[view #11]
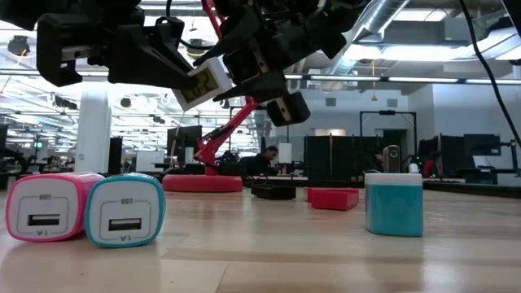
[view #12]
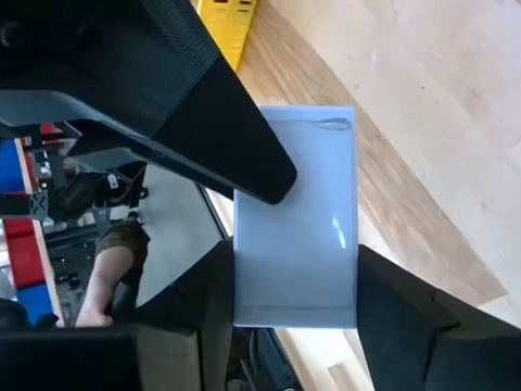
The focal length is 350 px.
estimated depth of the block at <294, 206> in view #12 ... 97mm.
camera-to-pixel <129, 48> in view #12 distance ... 85mm.
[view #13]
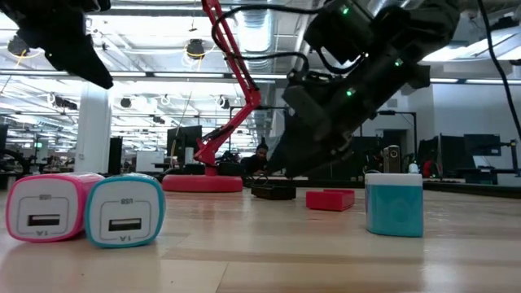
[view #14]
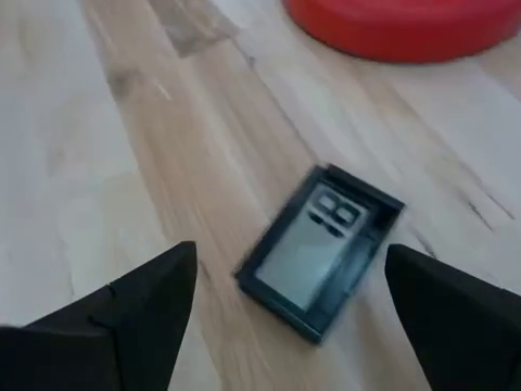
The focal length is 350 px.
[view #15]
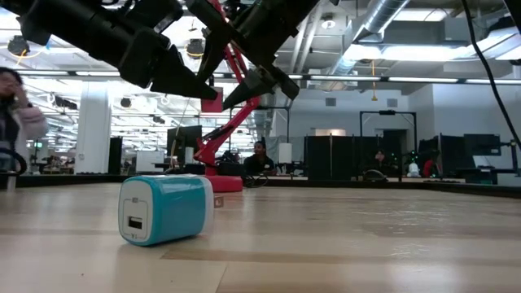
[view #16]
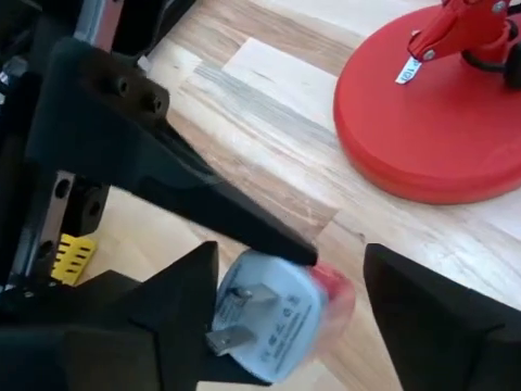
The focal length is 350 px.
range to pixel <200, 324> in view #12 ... 61mm.
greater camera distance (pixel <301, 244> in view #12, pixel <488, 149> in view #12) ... Pixel <488, 149> in view #12.
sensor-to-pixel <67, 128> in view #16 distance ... 83mm.
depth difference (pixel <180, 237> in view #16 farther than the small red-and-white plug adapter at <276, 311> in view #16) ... 199mm.
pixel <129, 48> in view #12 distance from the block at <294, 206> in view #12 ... 58mm.
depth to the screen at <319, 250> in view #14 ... 132mm.
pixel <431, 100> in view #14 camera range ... 171mm.
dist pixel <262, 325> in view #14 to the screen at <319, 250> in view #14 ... 36mm.
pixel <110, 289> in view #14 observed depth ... 73mm.
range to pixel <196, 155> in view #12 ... 88mm.
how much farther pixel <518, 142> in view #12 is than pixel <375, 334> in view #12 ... 77mm.
